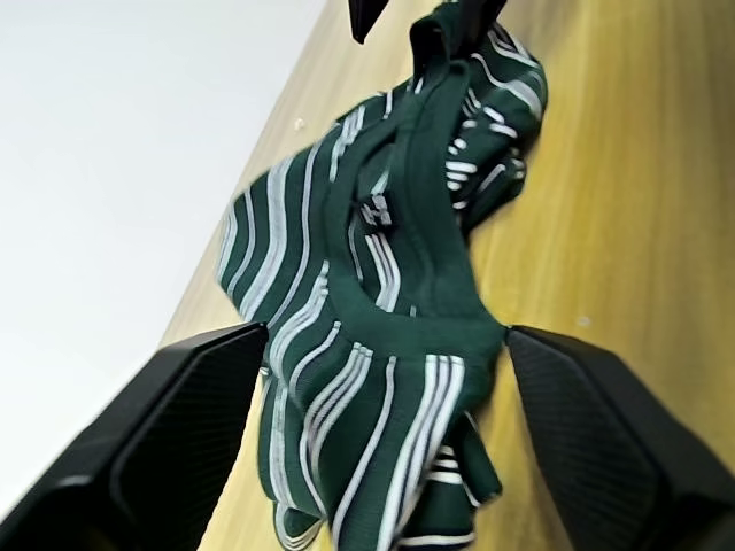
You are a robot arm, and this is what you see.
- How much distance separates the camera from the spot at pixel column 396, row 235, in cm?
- 15.0cm
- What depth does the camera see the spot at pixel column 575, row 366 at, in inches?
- 2.6in
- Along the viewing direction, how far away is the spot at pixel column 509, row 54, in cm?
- 16.3cm
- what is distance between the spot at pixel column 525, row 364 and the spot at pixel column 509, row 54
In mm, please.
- 153mm
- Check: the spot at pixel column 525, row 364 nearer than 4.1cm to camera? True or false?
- false
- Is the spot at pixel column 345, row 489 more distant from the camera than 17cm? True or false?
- false
